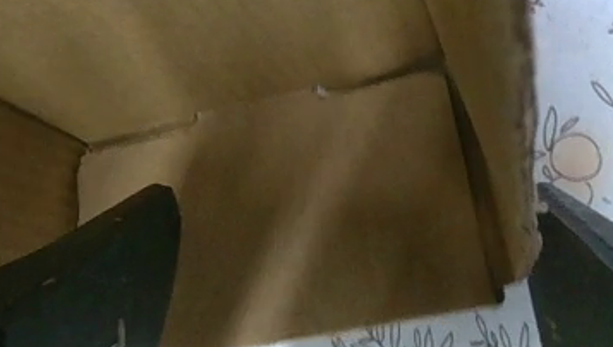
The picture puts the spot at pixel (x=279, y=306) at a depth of 15.6 cm.
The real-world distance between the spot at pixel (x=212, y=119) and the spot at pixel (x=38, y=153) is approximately 3.6 cm.
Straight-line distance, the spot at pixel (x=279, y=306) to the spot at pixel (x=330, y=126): 3.9 cm.
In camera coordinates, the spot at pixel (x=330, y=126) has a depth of 14.6 cm.
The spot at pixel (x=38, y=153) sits 15.7 cm from the camera.
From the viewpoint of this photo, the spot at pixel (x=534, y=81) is 15.0 cm away.
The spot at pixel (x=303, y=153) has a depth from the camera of 14.8 cm.
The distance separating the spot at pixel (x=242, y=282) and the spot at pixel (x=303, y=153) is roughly 3.0 cm.
